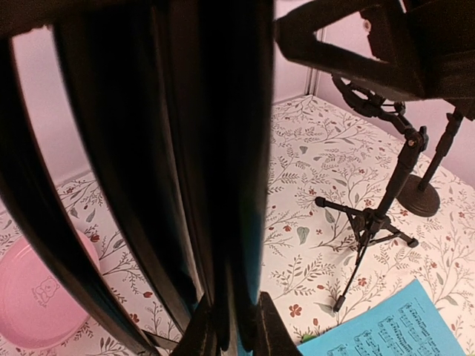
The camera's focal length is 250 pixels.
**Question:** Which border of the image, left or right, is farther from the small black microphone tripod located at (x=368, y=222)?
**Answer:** left

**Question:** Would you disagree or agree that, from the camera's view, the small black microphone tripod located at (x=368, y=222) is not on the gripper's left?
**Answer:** agree

